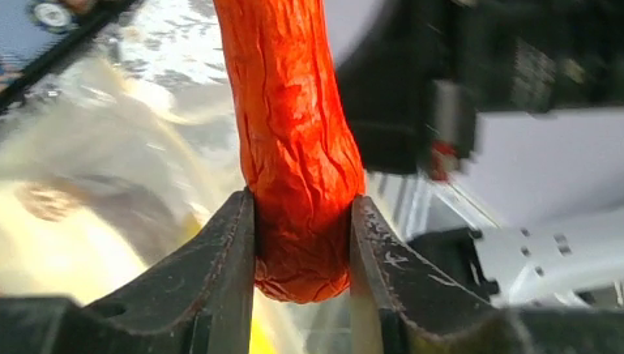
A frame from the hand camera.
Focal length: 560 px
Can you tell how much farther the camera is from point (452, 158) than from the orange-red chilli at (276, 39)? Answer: 13.2cm
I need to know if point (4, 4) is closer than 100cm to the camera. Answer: yes
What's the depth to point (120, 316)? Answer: 7.1cm
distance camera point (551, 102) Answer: 24.8cm
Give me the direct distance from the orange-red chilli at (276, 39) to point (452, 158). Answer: 15.1cm
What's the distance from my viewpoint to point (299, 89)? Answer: 12.2cm
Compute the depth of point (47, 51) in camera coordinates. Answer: 46.2cm
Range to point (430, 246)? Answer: 47.2cm
